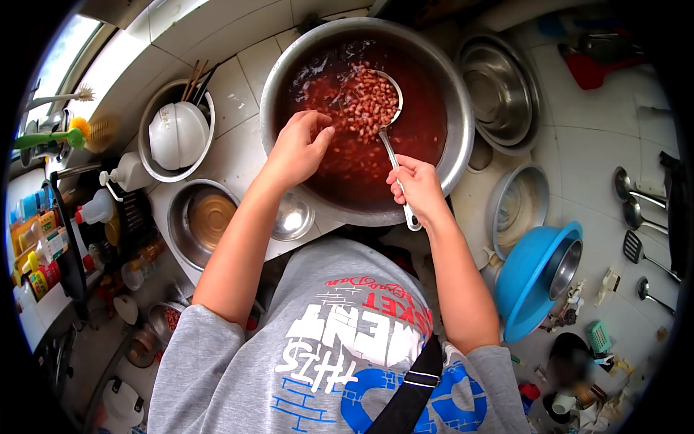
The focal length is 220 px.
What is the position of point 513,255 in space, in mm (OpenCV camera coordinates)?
(468, 97, 493)

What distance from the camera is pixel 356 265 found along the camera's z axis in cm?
44.8

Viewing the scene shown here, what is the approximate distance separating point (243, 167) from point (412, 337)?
0.478 metres

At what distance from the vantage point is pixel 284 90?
347 millimetres

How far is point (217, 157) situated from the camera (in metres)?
0.451

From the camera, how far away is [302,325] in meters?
0.233

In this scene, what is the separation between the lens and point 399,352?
0.766 ft

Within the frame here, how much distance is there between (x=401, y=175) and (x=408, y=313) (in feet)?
0.728

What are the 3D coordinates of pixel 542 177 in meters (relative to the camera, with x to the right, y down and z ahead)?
(0.612, -0.137, 0.488)

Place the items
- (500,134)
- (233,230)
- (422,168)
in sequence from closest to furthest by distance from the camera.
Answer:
(233,230) → (422,168) → (500,134)

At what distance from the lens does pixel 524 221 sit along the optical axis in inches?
23.33

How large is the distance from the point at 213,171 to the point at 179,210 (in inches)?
5.03

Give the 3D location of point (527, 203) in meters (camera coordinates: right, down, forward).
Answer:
(0.622, -0.061, 0.580)

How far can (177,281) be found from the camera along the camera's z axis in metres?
0.535

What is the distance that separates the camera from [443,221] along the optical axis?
31.9 cm

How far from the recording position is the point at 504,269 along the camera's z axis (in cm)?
51.7

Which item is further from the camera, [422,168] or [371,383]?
[422,168]

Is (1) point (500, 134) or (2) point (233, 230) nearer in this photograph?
(2) point (233, 230)

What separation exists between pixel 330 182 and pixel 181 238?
0.394 m

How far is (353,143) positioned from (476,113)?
397 mm

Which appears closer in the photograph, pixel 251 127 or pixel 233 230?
pixel 233 230

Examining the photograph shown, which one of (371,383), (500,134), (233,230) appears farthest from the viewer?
(500,134)

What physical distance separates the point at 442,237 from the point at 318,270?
0.247 m
